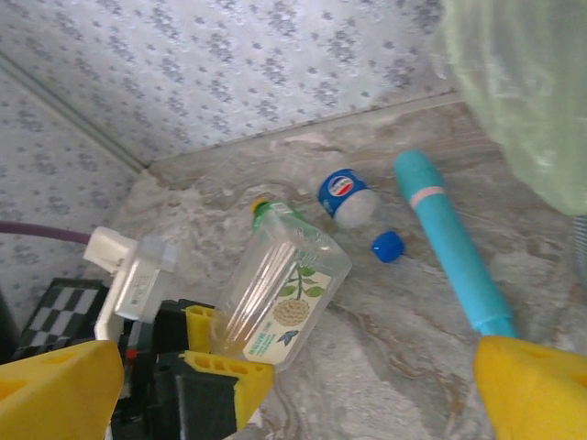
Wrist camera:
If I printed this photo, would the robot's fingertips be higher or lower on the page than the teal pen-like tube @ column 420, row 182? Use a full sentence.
The robot's fingertips are lower in the photo.
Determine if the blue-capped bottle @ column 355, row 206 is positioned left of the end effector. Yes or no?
no
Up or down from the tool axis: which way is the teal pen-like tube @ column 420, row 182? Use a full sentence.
To aim directly at the teal pen-like tube @ column 420, row 182, the end effector must shift, in its own frame, down.
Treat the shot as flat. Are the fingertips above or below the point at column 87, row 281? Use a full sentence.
The fingertips appear below the point at column 87, row 281 in the shot.
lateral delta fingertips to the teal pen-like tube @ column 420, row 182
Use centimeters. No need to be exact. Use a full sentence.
The left/right gap between the gripper fingers and the teal pen-like tube @ column 420, row 182 measures 13 cm to the right.
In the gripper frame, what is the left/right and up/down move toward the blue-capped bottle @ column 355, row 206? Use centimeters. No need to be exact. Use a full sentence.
The in-plane displacement from the gripper axis to the blue-capped bottle @ column 355, row 206 amounts to 6 cm to the right and 8 cm down.
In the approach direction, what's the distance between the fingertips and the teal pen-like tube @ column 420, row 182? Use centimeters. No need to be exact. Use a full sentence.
In the gripper's forward direction, the gap from the tips to the teal pen-like tube @ column 420, row 182 measures 28 cm.
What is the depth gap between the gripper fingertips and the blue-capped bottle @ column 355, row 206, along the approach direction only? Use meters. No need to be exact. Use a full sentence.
Along the gripper's pointing direction, the blue-capped bottle @ column 355, row 206 lies ahead of the fingertips by 0.28 m.
